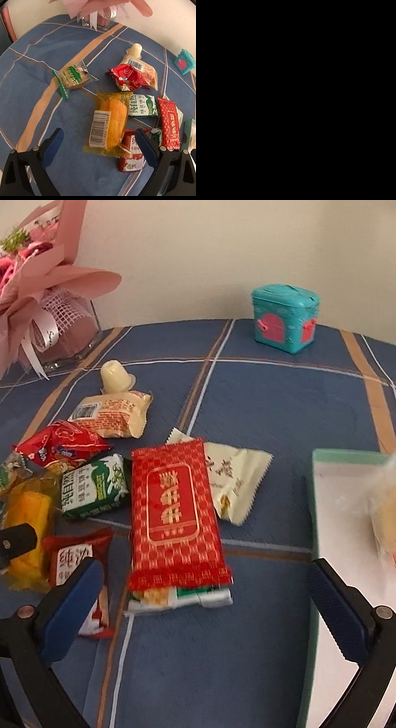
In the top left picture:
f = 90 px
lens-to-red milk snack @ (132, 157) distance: 12 cm
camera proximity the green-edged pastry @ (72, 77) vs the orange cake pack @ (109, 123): The orange cake pack
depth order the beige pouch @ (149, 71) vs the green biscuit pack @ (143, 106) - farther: The beige pouch
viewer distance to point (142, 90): 19 cm
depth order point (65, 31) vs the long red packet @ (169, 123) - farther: Point (65, 31)
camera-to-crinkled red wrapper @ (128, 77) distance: 14 cm
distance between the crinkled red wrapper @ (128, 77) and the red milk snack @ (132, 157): 13 cm
